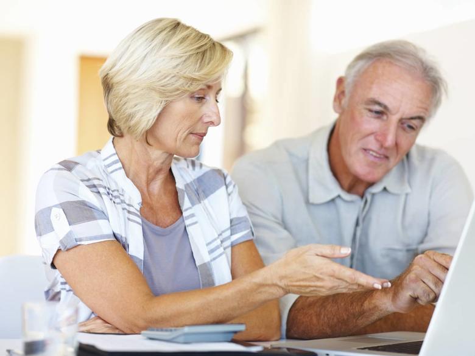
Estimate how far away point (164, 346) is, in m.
1.633
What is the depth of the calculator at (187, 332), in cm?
166.6
